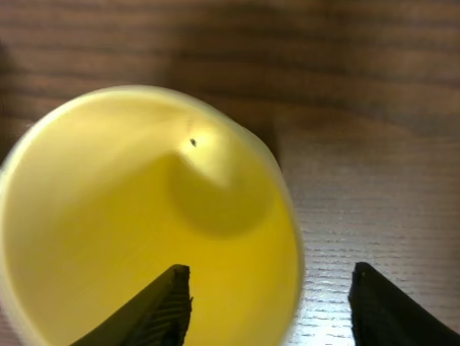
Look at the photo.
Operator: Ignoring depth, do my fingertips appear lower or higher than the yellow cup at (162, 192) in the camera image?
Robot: Lower.
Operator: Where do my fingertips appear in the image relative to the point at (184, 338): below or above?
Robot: Above.
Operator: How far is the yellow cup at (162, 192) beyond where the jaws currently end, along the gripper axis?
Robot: 2.2 in.
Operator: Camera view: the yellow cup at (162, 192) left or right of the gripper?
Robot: Left.
